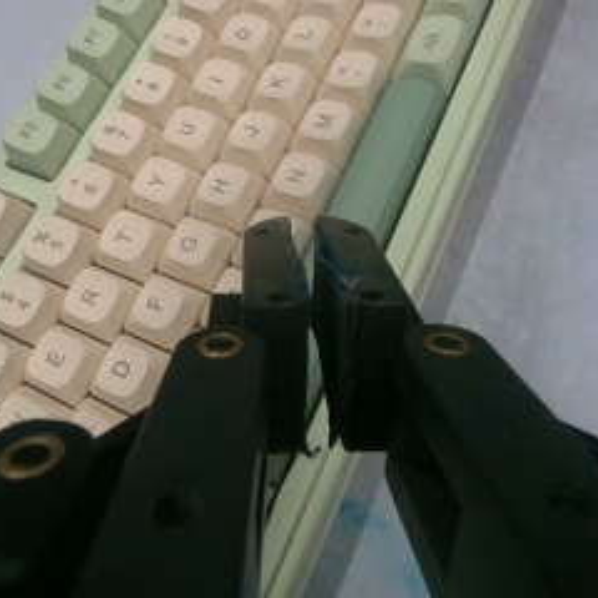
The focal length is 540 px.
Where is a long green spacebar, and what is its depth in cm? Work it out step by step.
Location: (374, 188)
Edges: (360, 143), (417, 169)
Size in the image = √((417 - 360)² + (169 - 143)²) = 63 px
Actual size ≈ 1.7 cm
Depth = focal length · actual size / size in the image = 540 · 1.7 / 63 = 14.6 cm
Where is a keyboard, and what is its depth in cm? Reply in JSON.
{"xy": [220, 115], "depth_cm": 16.4}
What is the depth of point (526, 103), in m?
0.174
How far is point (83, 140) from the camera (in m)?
0.170
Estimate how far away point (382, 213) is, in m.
0.140
